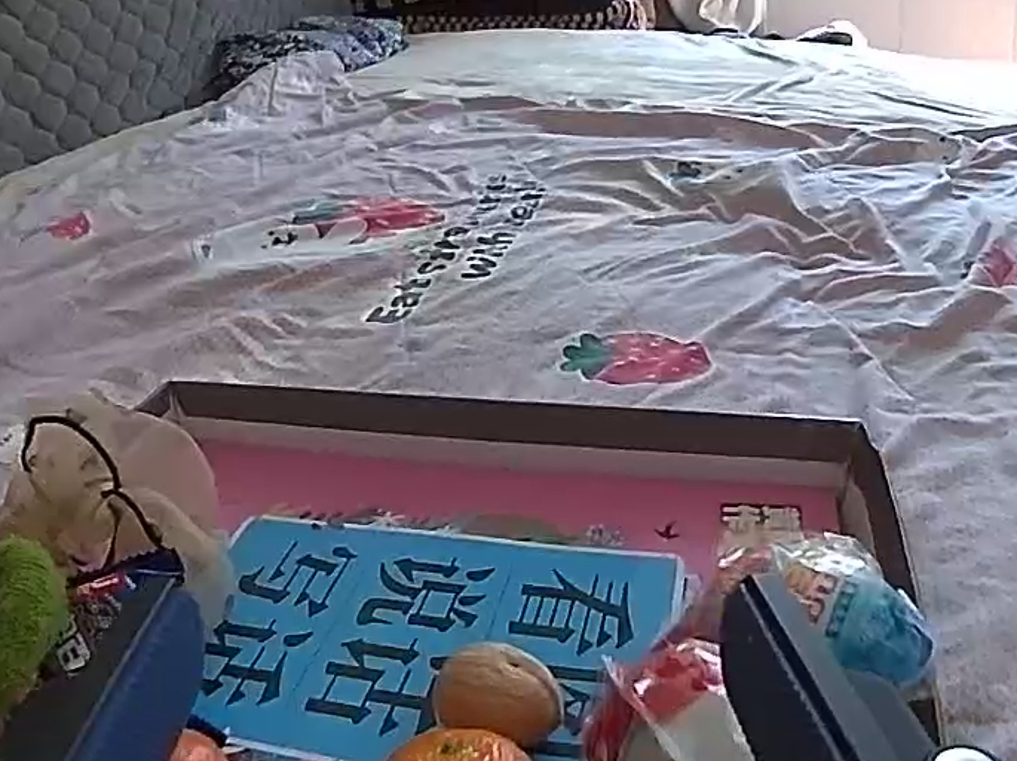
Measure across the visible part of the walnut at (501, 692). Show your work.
Actual size ≈ 3.5 cm
Edge pixels: (436, 675), (564, 709)
Apparent size = √((564 − 436)² + (709 − 675)²) = 132 px
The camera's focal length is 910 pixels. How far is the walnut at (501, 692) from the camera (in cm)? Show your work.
Depth = focal length × actual size / apparent size = 910 × 3.5 / 132 = 24.1 cm
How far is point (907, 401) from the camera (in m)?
0.403
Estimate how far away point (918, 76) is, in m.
1.245
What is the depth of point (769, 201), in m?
0.641
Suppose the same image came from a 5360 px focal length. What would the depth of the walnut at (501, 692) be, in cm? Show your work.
Depth = focal length × actual size / apparent size = 5360 × 3.5 / 132 = 142.1 cm
